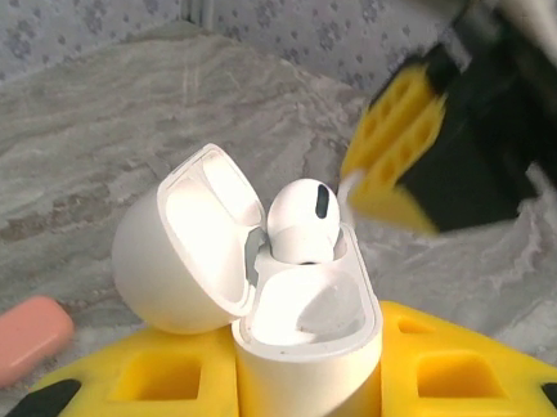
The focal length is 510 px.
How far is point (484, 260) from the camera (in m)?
0.473
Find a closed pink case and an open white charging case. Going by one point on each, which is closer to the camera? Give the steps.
Closed pink case: at (17, 340), depth ≈ 31.6 cm
Open white charging case: at (299, 314), depth ≈ 6.8 cm
Compare the depths: 6.8 < 31.6
Answer: open white charging case
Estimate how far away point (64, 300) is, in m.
0.366
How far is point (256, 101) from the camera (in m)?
0.652
